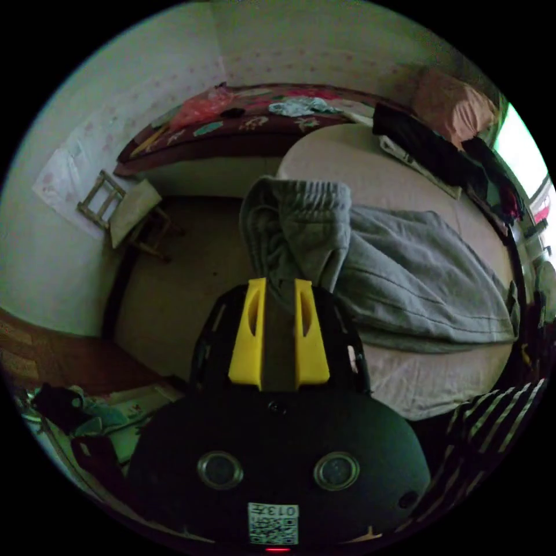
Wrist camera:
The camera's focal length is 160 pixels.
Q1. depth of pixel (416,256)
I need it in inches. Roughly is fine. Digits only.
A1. 9

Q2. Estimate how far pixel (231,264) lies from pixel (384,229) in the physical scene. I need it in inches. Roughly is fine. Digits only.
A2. 39

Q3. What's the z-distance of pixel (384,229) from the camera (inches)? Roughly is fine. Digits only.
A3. 10

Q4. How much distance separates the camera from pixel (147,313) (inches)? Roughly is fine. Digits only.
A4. 41

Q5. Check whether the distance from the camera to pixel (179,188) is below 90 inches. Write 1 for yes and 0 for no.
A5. 1

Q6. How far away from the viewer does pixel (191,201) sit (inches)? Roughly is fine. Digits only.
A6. 50

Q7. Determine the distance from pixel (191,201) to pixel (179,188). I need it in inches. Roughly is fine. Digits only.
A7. 10

